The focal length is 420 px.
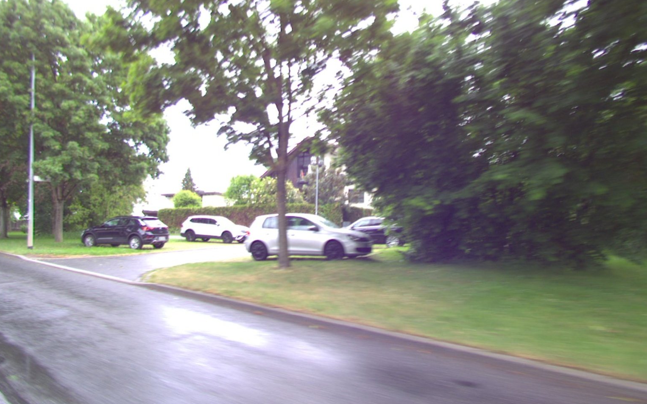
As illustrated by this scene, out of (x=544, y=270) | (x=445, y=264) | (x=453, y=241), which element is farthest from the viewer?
(x=453, y=241)

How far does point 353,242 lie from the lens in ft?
40.1

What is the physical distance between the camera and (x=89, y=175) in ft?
61.2

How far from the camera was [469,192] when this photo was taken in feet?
31.9

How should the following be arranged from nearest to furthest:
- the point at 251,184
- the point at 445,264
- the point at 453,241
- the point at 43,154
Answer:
1. the point at 445,264
2. the point at 453,241
3. the point at 43,154
4. the point at 251,184

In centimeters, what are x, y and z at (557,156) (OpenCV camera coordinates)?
(469, -90, 854)

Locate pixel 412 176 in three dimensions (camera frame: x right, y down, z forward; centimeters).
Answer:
(240, -66, 1144)

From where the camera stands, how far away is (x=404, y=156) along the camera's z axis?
1102cm

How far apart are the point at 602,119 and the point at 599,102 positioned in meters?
0.35

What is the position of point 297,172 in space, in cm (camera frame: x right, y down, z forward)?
(-320, -352, 5112)

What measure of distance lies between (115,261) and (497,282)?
11.3 meters

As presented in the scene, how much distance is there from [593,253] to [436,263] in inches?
149

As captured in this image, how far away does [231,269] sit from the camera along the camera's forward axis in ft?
34.2

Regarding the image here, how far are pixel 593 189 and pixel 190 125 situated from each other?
9.65 metres

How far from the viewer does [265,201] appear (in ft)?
131

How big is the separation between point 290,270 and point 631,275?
323 inches

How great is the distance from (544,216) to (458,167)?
253cm

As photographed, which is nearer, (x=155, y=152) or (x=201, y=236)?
(x=155, y=152)

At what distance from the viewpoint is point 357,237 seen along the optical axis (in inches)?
488

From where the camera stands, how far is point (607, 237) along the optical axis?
10.1m

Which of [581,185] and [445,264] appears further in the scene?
[445,264]

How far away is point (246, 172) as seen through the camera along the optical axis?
44.6 m
